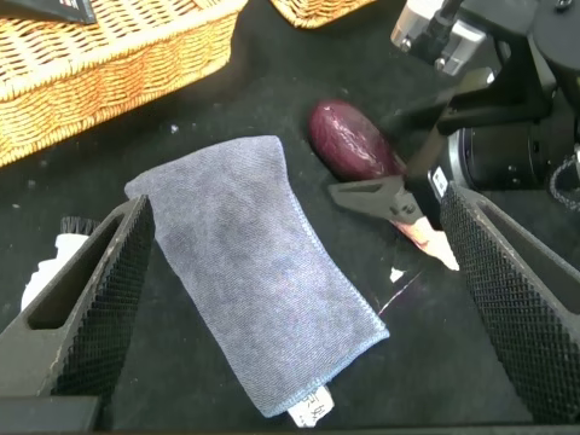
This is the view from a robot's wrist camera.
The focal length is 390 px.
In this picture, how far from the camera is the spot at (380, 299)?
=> 0.297 m
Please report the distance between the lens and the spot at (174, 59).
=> 0.269 m
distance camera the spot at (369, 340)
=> 0.262 m
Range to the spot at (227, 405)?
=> 0.237 m
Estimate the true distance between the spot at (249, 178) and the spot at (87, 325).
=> 0.200 m
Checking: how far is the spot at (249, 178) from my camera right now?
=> 0.267 m
